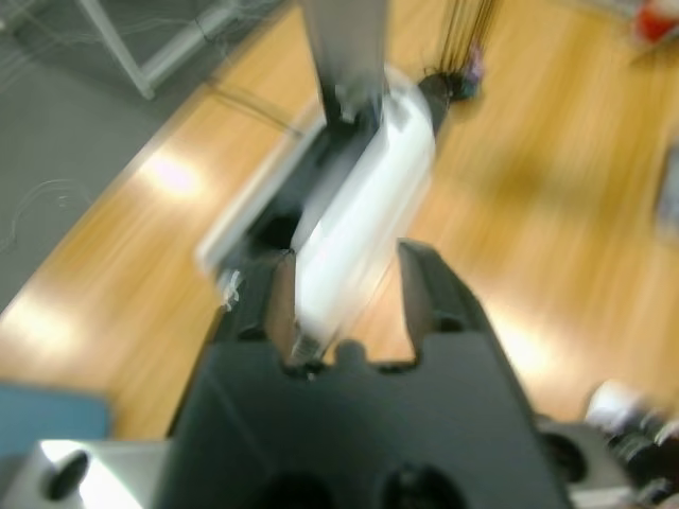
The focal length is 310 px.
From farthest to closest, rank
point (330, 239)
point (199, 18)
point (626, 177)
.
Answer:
point (199, 18)
point (626, 177)
point (330, 239)

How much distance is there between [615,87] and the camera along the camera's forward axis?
496 millimetres

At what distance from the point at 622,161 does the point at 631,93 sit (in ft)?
0.475

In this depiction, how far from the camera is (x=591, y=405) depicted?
1.133 ft

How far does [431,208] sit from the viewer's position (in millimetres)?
436

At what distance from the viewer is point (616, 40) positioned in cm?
53.1

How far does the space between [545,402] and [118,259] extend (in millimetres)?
563

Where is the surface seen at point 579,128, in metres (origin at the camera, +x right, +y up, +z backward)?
(0.353, 0.221, -0.472)

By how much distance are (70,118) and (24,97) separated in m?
0.377

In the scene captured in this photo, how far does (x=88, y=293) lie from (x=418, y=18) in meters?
0.694

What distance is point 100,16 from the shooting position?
119.9cm

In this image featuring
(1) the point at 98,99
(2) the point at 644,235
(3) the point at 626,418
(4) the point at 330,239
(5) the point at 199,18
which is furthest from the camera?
(5) the point at 199,18

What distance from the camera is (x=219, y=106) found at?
1.657 ft

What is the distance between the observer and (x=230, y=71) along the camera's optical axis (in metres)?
0.529

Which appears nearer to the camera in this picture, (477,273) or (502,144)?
(477,273)

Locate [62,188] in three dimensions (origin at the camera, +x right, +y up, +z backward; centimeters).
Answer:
(-126.3, 38.6, -137.8)

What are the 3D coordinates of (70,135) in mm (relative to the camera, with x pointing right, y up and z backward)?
(-1315, 667, -1473)

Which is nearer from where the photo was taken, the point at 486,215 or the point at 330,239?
the point at 330,239

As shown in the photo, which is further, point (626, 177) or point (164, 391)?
point (626, 177)

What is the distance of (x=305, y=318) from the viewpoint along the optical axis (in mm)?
189

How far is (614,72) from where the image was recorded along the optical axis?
1.661 ft

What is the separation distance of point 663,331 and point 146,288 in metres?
0.644

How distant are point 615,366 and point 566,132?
13.40 inches
